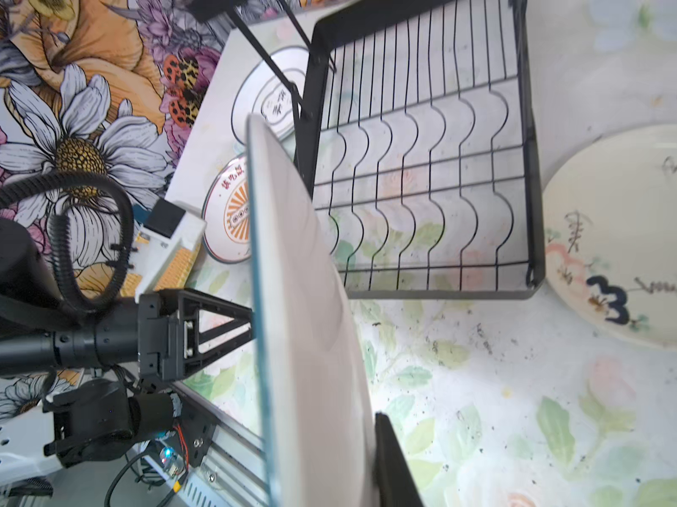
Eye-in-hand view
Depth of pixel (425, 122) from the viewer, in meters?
0.389
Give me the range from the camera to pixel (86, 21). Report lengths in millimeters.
570
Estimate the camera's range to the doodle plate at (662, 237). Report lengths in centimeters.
24.8
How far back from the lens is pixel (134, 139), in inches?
25.8
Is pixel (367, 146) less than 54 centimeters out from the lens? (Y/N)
Y
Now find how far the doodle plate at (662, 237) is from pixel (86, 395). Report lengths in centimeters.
65.1
